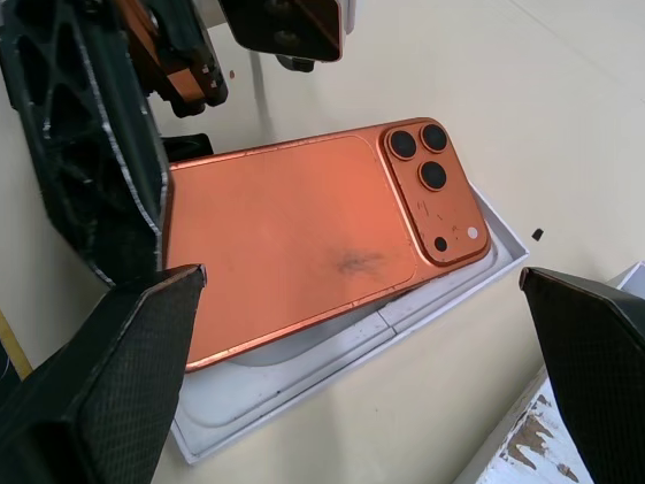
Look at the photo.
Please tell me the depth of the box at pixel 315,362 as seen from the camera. 211 mm
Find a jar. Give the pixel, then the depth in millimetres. This image doesn't seem to have a jar in it.
